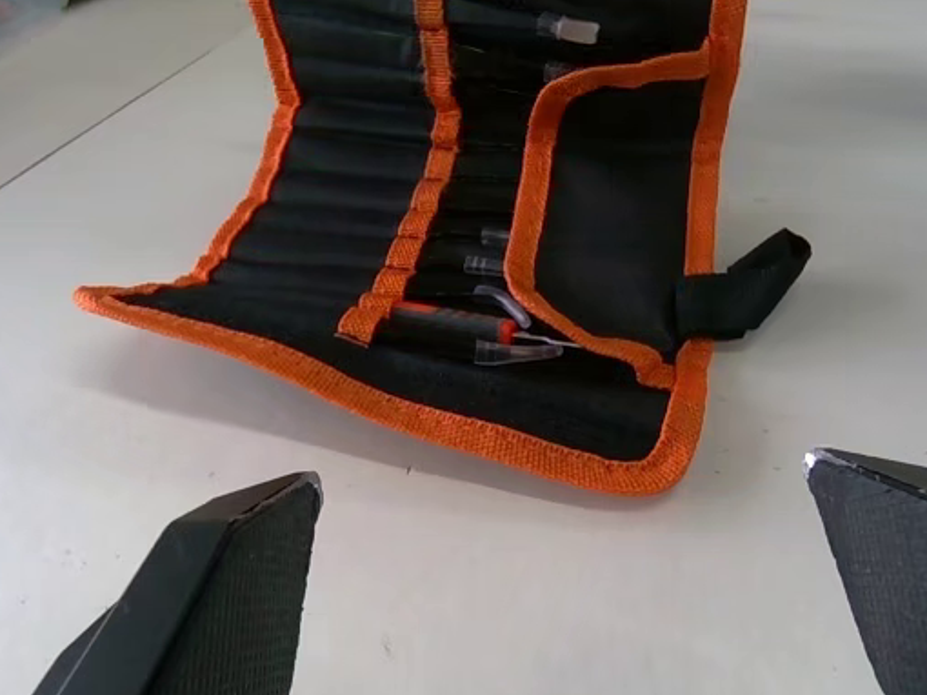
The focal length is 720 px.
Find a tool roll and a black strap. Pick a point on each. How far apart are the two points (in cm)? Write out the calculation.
Tool roll: pixel (466, 248), depth ≈ 22.8 cm
Black strap: pixel (727, 306), depth ≈ 20.7 cm
Difference across the image ≈ 8.0 cm
Depth difference = 22.8 − 20.7 = 2.1 cm
Total distance = √(difference across the image² + depth difference²) = √(8.0² + 2.1²) = 8.3 cm
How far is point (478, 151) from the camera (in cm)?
25.6
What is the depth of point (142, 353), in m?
0.200
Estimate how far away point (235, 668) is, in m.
0.070
